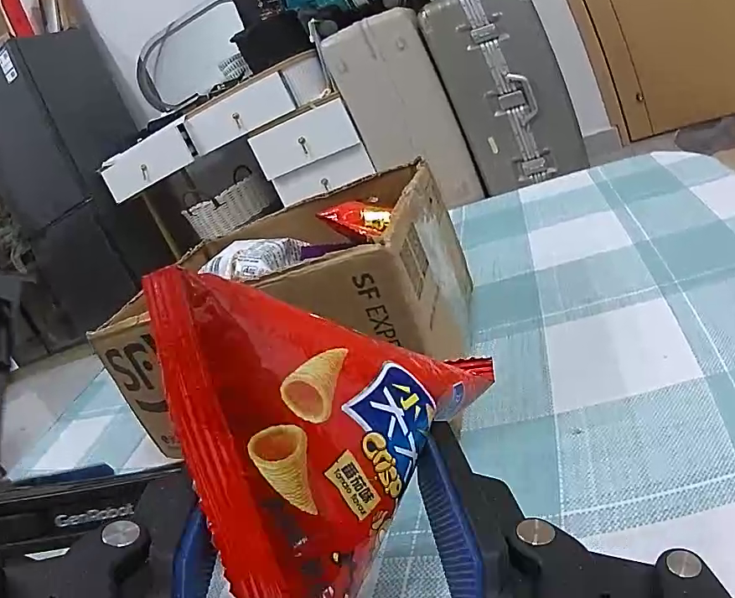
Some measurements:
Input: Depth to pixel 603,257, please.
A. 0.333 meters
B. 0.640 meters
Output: A
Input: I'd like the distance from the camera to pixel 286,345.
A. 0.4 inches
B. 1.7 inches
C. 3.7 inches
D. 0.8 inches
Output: C
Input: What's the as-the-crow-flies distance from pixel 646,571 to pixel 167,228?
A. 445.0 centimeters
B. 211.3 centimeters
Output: B
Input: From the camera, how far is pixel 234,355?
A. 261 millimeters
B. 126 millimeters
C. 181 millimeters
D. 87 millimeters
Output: D
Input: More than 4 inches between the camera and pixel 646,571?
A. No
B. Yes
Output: A
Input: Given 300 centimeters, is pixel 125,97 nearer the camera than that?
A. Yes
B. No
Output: A
